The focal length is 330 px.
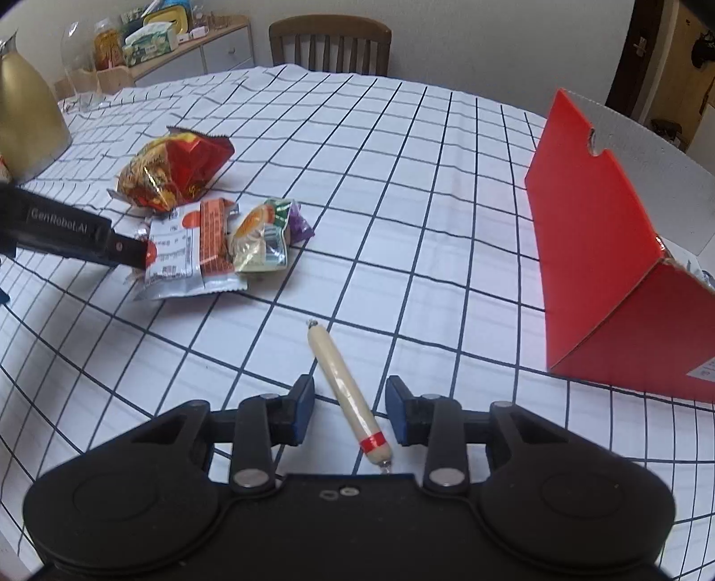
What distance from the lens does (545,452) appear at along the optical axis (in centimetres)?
5.9

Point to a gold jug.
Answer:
[27,121]

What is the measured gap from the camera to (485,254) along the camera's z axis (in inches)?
8.97

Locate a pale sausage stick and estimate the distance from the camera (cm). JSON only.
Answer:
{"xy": [346, 393], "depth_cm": 16.2}

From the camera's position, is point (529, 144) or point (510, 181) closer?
point (510, 181)

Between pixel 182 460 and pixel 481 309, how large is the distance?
0.619ft

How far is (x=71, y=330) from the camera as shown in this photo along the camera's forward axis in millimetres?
188

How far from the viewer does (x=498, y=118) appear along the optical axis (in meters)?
0.37

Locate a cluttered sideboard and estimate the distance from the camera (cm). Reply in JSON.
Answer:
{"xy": [179, 49], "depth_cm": 62.6}

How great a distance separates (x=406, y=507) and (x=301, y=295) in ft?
0.55

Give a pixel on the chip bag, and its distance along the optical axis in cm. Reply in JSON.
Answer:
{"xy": [174, 168], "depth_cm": 22.2}

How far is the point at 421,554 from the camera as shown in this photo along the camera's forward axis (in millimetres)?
39

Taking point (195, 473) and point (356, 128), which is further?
point (356, 128)

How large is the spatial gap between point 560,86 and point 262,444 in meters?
1.28

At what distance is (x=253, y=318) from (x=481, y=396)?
0.14 meters

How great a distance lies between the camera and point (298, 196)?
26.0 cm

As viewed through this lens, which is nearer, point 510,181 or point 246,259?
point 246,259

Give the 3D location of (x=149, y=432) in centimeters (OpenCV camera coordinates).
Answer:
(-5.2, 3.3, 7.0)

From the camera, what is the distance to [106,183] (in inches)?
11.49

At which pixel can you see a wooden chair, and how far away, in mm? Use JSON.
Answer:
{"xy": [330, 27], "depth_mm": 791}

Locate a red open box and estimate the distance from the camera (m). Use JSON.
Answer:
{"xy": [603, 250], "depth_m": 0.133}

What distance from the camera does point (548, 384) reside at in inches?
6.77

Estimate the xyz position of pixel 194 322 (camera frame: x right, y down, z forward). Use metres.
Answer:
(-0.099, 0.011, 0.195)
